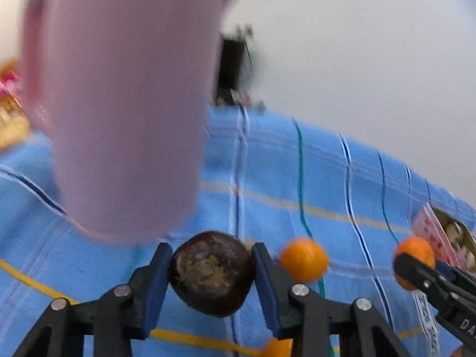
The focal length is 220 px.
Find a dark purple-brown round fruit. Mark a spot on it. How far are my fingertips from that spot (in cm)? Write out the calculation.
Where the fingertips would meet: at (211, 250), depth ≈ 13.1 cm
Dark purple-brown round fruit: at (212, 276), depth ≈ 9.9 cm
Forward = object depth - fingertip depth = 9.9 - 13.1 = -3.2 cm
Right of the fingertips ≈ 0.1 cm
Down from the fingertips ≈ 0.4 cm
Total distance = √(forward² + right² + down²) = √((-3.2)² + 0.1² + 0.4²) = 3.2 cm
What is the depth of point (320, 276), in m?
0.154
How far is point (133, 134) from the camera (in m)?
0.117
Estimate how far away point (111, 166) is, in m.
0.125
